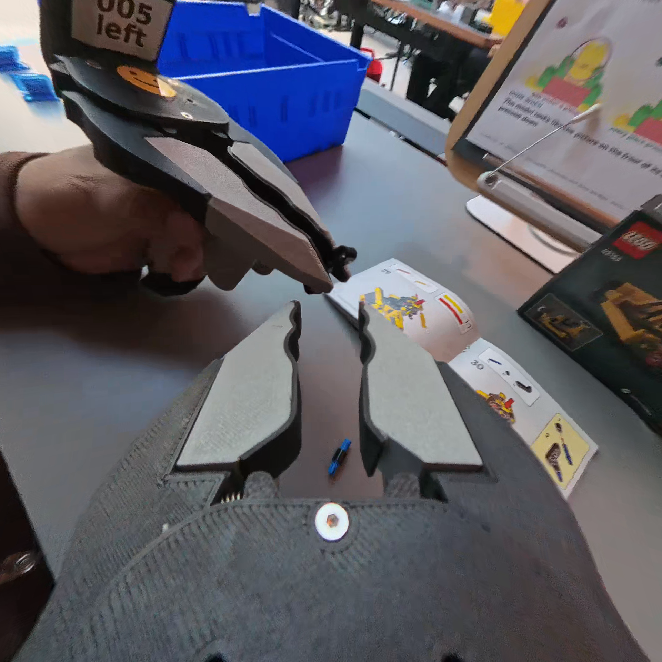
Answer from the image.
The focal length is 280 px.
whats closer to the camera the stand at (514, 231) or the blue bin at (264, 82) the blue bin
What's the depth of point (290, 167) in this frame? about 14.7 in
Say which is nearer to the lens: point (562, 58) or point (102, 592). point (102, 592)
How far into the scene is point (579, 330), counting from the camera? about 9.9 in
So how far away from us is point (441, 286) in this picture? about 10.7 in
